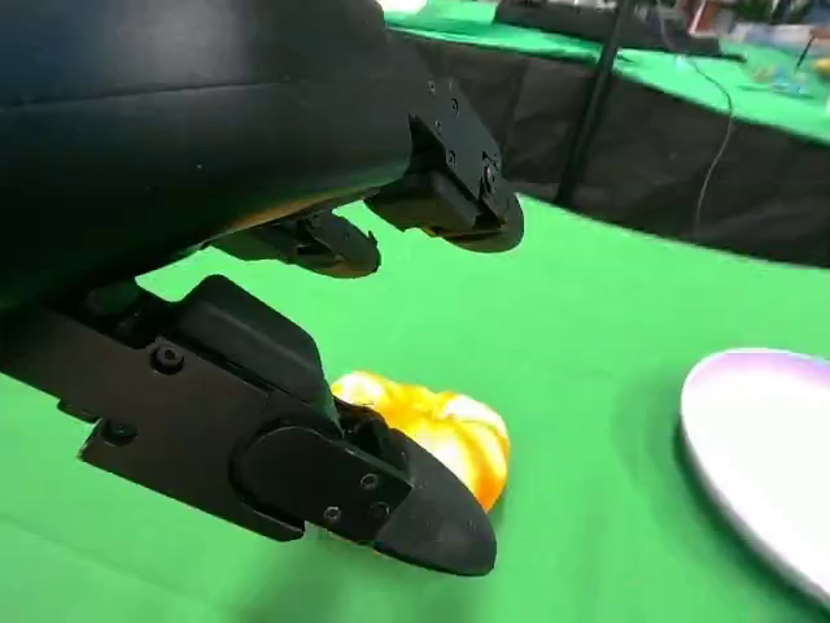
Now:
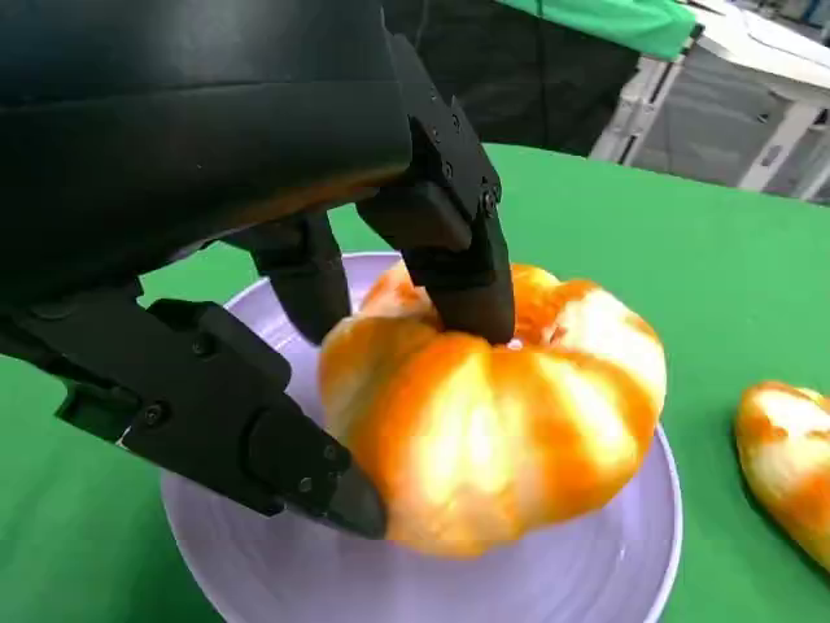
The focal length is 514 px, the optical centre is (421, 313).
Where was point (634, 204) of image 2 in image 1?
out of view
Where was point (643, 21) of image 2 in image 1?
out of view
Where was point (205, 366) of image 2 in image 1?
on the gripper
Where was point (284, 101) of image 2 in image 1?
on the gripper
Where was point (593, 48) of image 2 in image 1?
out of view
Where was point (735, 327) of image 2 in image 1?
out of view
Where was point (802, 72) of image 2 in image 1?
out of view
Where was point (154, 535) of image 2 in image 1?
[672, 505]
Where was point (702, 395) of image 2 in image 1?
out of view
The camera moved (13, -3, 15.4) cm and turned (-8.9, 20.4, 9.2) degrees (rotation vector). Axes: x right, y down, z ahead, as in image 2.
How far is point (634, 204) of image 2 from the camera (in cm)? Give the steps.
Same point in image 1: out of view, so can't triangulate
Depth by eye ~ 44.3 cm
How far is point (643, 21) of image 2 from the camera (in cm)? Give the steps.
Same point in image 1: out of view, so can't triangulate
Depth by eye ~ 82.2 cm
